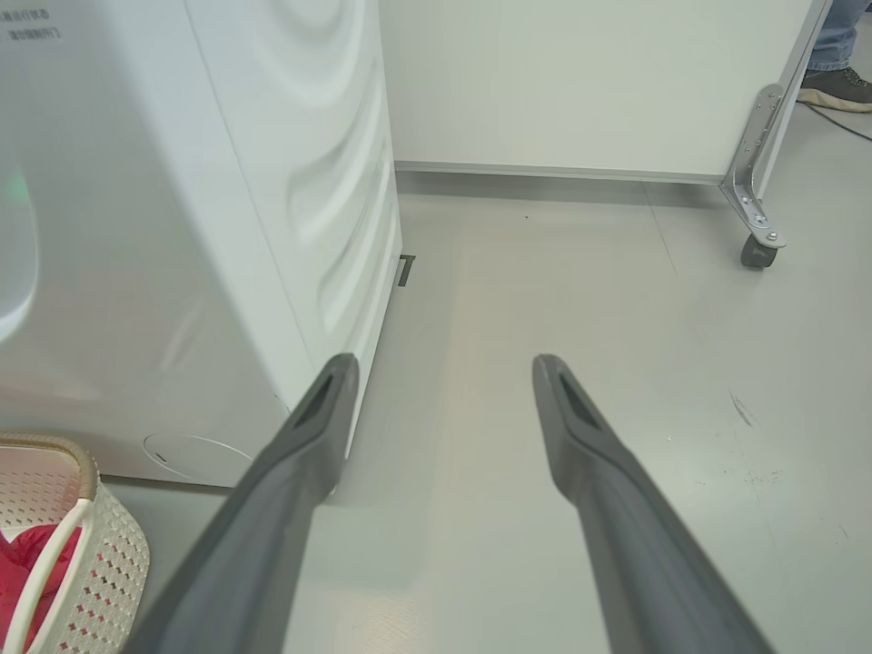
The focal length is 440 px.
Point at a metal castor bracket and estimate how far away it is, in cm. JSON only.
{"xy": [764, 243], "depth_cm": 66.6}
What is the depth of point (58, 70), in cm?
16.9
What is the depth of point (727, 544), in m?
0.431
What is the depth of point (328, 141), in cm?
38.7
